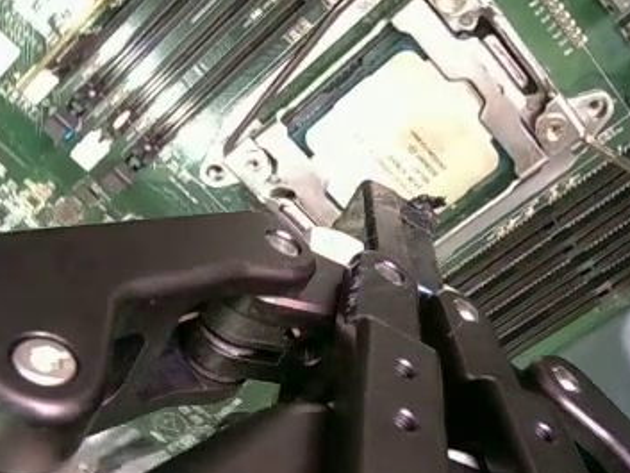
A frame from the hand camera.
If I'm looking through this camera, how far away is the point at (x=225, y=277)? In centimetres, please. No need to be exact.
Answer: About 10 centimetres from the camera.
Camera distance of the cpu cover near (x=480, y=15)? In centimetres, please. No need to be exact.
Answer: It's about 18 centimetres away.
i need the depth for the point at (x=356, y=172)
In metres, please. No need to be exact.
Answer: It's 0.20 metres away.
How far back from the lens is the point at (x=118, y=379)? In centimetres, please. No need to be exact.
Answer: That's 9 centimetres.
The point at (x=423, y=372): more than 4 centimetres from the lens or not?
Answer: Yes.
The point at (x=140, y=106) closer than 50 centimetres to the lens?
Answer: Yes.
